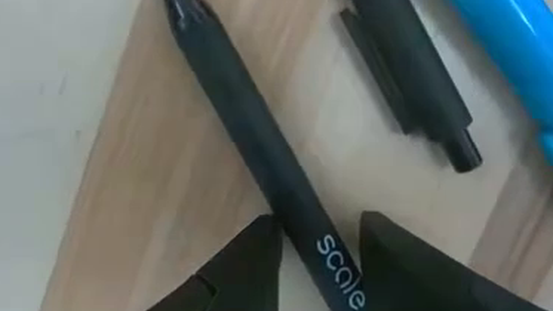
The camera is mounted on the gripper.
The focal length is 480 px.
Input: If a waterline drawn on the image rose steadily from its bottom edge, which of the blue pen at pixel x=540, y=74 or the black pen at pixel x=240, y=134 would it reach last?
Output: the blue pen
Input: If the blue pen at pixel x=540, y=74 must end up exactly halfway across the photo, which way does it travel, left or right?
Output: left
Input: Which side of the blue pen at pixel x=540, y=74 is the black pen at pixel x=240, y=134 on, right or left?
Output: left
Input: If you rotated this photo by 180 degrees, would the blue pen at pixel x=540, y=74 be the lower of the two, compared with the black pen at pixel x=240, y=134?
Output: yes
